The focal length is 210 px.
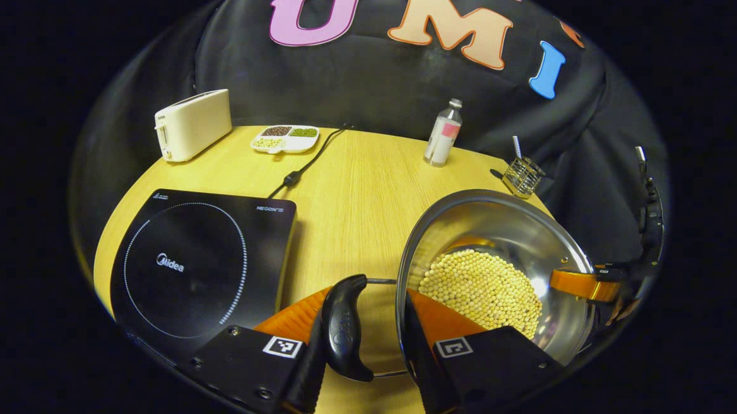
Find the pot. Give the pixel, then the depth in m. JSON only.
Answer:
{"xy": [508, 227], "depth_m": 0.198}

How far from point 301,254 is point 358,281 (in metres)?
0.14

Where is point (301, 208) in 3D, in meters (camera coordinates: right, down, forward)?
(-0.101, 0.003, 0.293)

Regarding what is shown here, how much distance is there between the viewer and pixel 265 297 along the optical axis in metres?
0.14

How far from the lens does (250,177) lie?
0.33 metres

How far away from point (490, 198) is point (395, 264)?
0.15m

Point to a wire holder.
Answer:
[523,176]

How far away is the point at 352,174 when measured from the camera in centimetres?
38.4

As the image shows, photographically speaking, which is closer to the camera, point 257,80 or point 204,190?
point 204,190

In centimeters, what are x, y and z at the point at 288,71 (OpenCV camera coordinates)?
(-23.7, -45.3, 43.0)

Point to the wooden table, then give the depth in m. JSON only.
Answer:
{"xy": [357, 189], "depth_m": 0.348}

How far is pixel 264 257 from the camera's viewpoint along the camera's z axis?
16.8 cm

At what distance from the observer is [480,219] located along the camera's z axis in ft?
0.64

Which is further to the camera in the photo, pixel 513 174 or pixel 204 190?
pixel 513 174

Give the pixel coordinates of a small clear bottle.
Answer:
(443,133)

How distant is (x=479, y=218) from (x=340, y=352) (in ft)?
0.63

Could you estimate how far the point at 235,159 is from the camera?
1.218ft

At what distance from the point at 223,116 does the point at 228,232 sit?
45.7 centimetres

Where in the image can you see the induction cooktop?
(199, 265)

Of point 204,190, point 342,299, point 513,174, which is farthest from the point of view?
point 513,174

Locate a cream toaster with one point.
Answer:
(193, 125)

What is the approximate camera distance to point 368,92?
0.48 m

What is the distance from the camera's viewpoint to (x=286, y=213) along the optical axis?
21.6 cm
